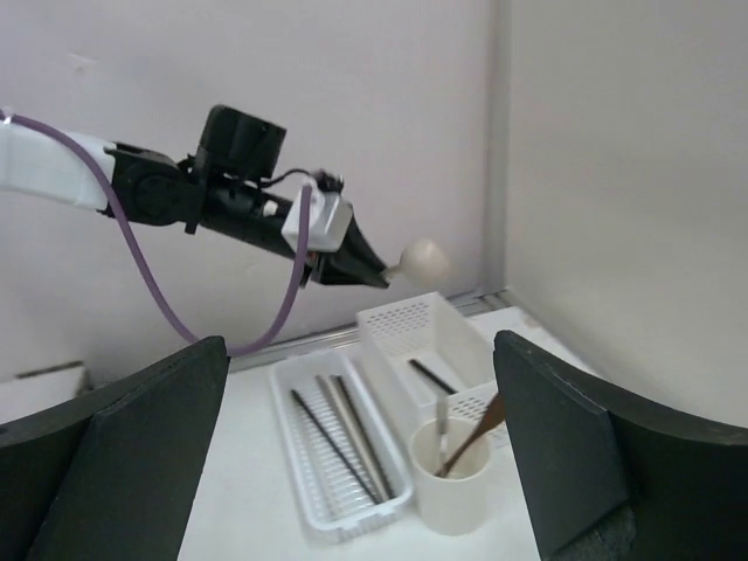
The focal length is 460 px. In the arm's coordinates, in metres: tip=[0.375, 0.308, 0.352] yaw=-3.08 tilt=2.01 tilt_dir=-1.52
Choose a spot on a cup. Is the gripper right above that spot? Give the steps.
Cup: pixel (452, 503)
Where the gripper would land: below the picture
Offset right in the picture ≈ 0.061 m
Offset up in the picture ≈ 0.161 m
Picture right, in the arm's axes = (cos(yaw), sin(yaw)) = (cos(-3.08), sin(-3.08)) = (-0.998, -0.062)
Picture up, in the arm's axes = (-sin(yaw), cos(yaw)) = (0.062, -0.998)
Move = offset right × picture right + offset up × picture up = 0.061 × (-0.998, -0.062) + 0.161 × (0.062, -0.998) = (-0.051, -0.164) m
New position = tip + move = (0.375, 0.308) + (-0.051, -0.164) = (0.324, 0.144) m
Distance to move = √((-0.051)² + (-0.164)²) = 0.172 m
Lined up (within 0.02 m)? 0.172 ≥ 0.02, so no
